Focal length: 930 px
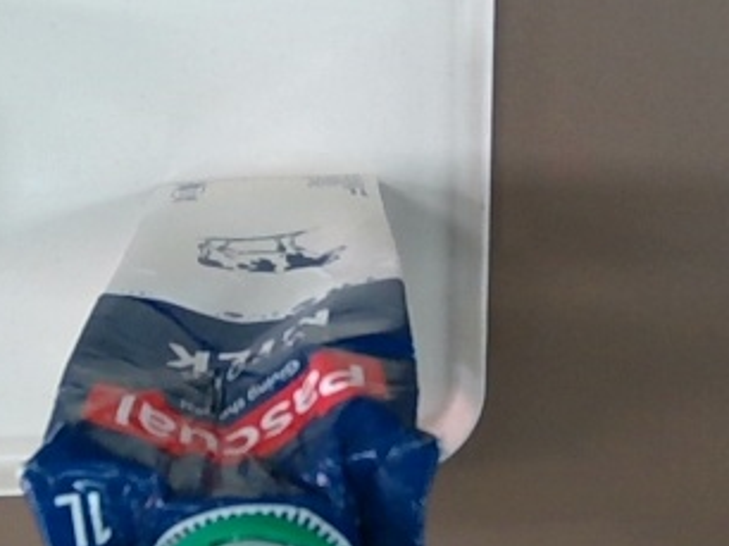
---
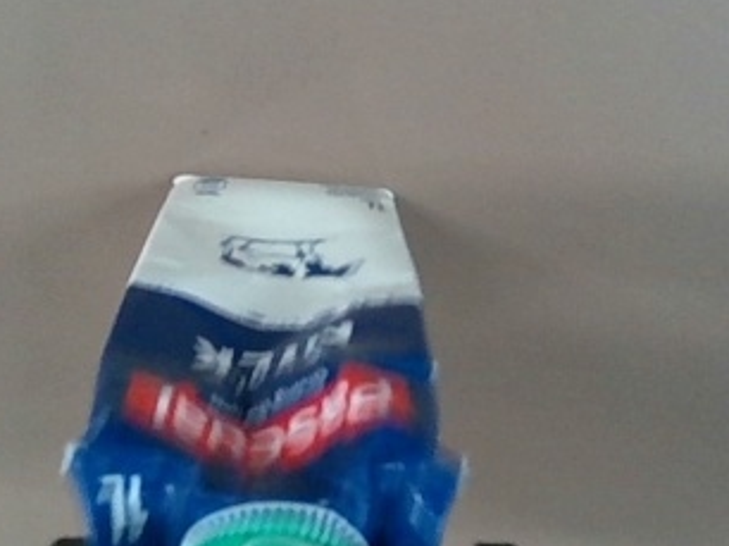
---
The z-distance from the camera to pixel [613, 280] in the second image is 32.6 cm.
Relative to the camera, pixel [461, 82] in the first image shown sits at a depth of 30.4 cm.
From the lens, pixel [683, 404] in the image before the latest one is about 34.7 cm away.
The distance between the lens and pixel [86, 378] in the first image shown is 16.2 cm.
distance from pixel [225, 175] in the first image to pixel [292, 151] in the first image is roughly 2.4 cm
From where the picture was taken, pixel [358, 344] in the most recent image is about 19.3 cm away.
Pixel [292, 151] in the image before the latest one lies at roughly 30.8 cm from the camera.
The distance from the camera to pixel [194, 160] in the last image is 30.9 cm.
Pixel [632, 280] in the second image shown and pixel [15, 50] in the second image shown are 22.3 cm apart.
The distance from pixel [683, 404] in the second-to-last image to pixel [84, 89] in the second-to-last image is 24.2 cm.
